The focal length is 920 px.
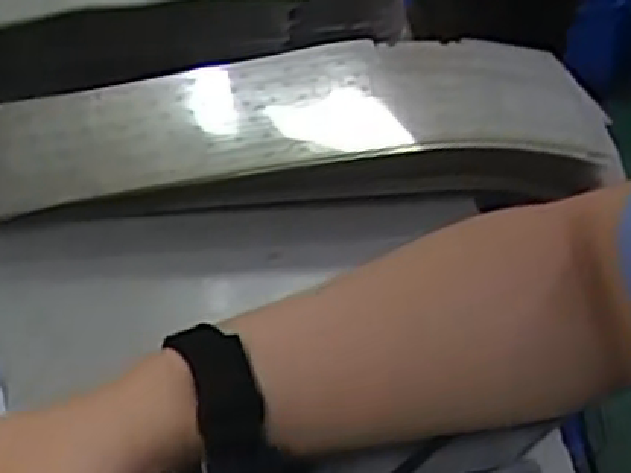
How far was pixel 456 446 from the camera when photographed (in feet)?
1.402

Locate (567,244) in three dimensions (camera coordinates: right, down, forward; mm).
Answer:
(115, 4, 426)

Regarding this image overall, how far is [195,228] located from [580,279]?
0.914 ft

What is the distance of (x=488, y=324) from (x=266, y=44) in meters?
0.410

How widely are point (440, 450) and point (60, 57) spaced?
519 millimetres

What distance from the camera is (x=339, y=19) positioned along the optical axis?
0.773m

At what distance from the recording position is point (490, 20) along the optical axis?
48.20 inches

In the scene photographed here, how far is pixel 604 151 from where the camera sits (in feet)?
1.934

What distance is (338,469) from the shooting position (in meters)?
0.415

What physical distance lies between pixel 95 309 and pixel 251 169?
5.30 inches

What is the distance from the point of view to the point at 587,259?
0.421 m

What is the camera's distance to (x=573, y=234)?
0.428 metres

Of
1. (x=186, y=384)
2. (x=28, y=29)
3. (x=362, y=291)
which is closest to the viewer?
(x=186, y=384)

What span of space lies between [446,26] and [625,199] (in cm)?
78.2

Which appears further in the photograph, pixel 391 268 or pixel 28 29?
pixel 28 29

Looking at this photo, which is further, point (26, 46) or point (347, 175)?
point (26, 46)

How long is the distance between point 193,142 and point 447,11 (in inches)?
24.57

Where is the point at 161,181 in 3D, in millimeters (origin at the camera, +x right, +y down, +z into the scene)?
(-99, -35, 593)

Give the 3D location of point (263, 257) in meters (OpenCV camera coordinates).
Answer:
(-0.033, 0.013, 0.580)

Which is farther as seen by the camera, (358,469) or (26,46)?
(26,46)

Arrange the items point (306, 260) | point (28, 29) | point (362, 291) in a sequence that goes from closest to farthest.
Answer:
1. point (362, 291)
2. point (306, 260)
3. point (28, 29)

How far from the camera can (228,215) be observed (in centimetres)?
61.0

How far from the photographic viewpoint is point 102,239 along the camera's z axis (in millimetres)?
625
